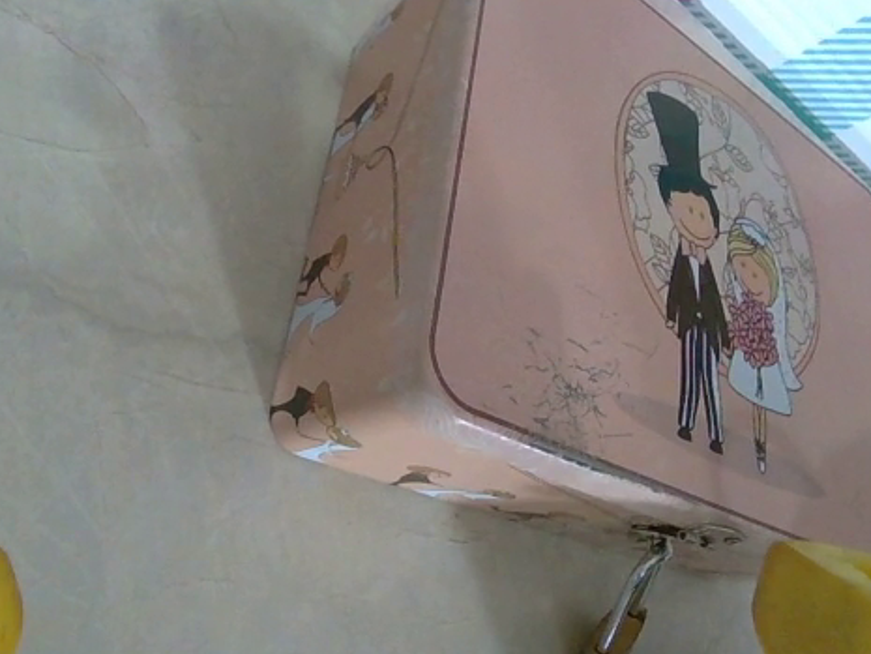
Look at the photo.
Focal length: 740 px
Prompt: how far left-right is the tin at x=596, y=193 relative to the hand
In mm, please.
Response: Right by 64 millimeters.

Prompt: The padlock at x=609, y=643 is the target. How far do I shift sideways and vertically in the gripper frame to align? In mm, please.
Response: Right by 81 millimeters / down by 146 millimeters.

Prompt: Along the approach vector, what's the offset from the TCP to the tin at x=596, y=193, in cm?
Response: Approximately 14.2 centimeters.

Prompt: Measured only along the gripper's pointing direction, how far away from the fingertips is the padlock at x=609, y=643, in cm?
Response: Approximately 11.1 centimeters.

